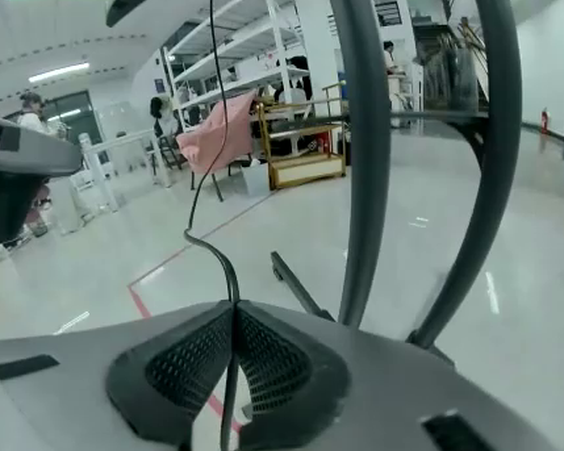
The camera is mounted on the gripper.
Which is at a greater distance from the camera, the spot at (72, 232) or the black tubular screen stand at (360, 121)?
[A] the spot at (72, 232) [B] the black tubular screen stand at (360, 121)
A
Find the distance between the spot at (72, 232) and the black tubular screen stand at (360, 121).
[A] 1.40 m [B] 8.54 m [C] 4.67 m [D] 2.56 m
D
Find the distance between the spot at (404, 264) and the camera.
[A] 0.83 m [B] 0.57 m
A
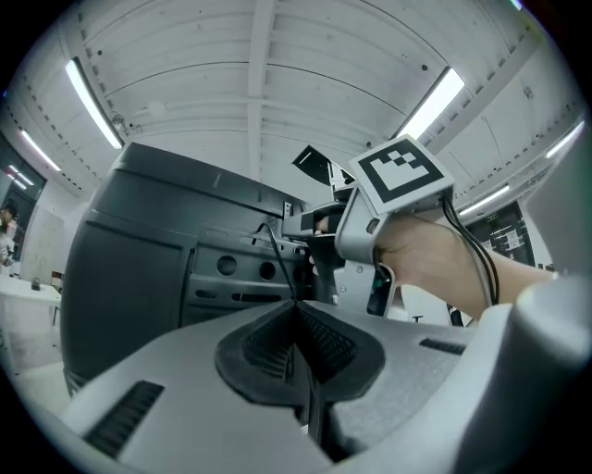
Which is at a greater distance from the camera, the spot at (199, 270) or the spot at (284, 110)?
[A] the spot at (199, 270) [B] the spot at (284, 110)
B
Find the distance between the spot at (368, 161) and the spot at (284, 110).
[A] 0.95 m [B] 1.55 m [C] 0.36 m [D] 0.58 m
B
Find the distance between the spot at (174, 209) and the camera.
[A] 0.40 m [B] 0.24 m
B
